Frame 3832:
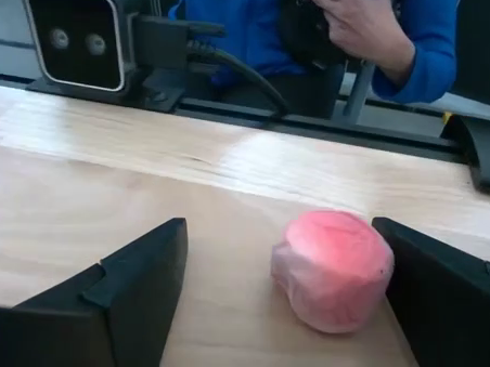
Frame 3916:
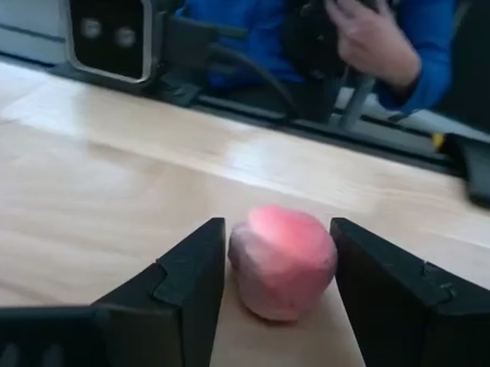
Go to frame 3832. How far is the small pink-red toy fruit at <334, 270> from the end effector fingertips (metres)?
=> 0.032m.
